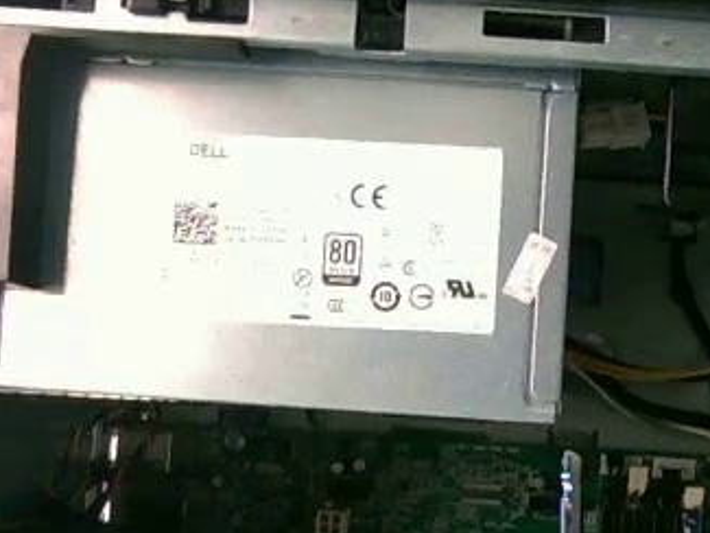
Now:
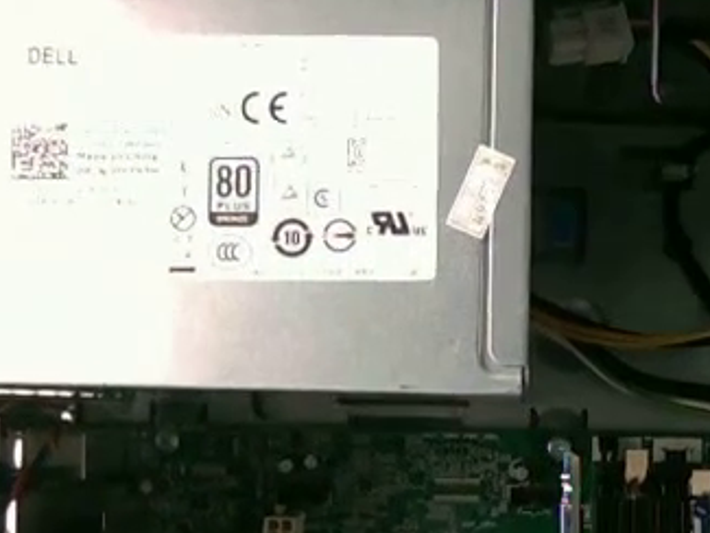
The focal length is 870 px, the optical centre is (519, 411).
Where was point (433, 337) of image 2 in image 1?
[489, 377]
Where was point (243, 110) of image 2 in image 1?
[352, 198]
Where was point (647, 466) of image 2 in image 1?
[647, 481]
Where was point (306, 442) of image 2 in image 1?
[355, 448]
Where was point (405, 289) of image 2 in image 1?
[469, 339]
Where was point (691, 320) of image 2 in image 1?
[691, 357]
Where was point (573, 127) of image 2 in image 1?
[594, 184]
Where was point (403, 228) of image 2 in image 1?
[470, 293]
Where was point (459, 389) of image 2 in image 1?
[505, 417]
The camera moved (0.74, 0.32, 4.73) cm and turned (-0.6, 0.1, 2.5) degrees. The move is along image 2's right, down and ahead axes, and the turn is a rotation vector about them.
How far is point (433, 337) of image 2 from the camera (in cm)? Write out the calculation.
Match in image 1: (489, 377)
Lens distortion: small
Without the rotation = (489, 377) rotated by (0.6, -0.1, -2.5) degrees = (486, 369)
Shift in x = 486 - 433 = 53 px
Pixels from centre = 486 - 519 = -33 px
Depth = (focal length · move right - pixels from centre · move ahead) / shift = (870 · 0.74 - (-33) · 4.73) / 53 = (643.8 - (-156.09)) / 53 = 799.89 / 53 = 15.1 cm
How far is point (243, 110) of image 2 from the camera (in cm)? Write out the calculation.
Match in image 1: (352, 198)
Lens distortion: small
Without the rotation = (352, 198) rotated by (0.6, -0.1, -2.5) degrees = (341, 196)
Shift in x = 341 - 243 = 98 px
Pixels from centre = 341 - 519 = -178 px
Depth = (focal length · move right - pixels from centre · move ahead) / shift = (870 · 0.74 - (-178) · 4.73) / 98 = (643.8 - (-841.94)) / 98 = 1485.74 / 98 = 15.2 cm
